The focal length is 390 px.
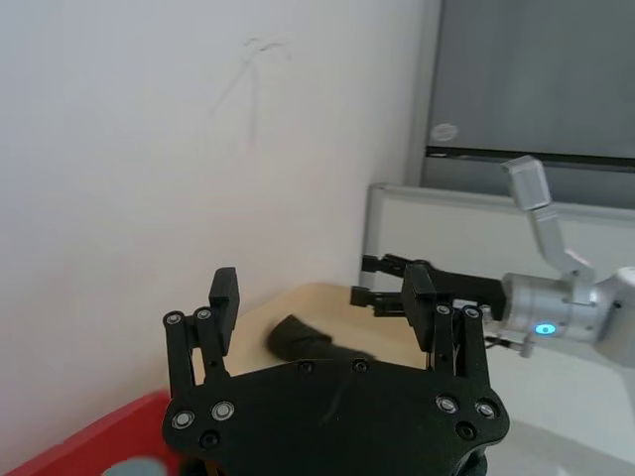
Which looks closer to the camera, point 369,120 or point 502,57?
point 369,120

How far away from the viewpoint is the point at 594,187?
1.003 m

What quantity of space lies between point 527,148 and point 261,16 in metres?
0.847

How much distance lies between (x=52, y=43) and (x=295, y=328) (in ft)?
1.454

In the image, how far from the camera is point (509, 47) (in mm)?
1019

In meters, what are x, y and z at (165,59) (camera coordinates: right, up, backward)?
(-0.155, 0.187, -0.394)

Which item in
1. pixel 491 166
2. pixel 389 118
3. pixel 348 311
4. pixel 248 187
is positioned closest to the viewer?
pixel 248 187

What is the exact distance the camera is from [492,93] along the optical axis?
1.063 m

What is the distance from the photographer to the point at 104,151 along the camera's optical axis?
361 millimetres

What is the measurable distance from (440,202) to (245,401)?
81.0 cm

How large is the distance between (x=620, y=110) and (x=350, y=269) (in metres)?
0.761

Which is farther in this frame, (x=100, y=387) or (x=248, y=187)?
(x=248, y=187)

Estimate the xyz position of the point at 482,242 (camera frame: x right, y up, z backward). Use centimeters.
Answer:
(34.8, 0.0, -82.4)

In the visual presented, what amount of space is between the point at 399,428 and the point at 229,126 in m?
0.458

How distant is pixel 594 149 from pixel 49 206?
3.790ft

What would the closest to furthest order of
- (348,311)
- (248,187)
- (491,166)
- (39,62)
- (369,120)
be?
(39,62) → (248,187) → (348,311) → (369,120) → (491,166)

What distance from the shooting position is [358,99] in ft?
2.597

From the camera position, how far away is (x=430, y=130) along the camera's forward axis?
116.6 cm

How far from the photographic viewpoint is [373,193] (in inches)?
36.30

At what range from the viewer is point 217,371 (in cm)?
12.8

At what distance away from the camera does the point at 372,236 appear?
94.8 centimetres

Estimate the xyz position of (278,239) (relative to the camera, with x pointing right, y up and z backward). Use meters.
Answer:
(-0.064, 0.005, -0.635)

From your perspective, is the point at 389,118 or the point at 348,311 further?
the point at 389,118
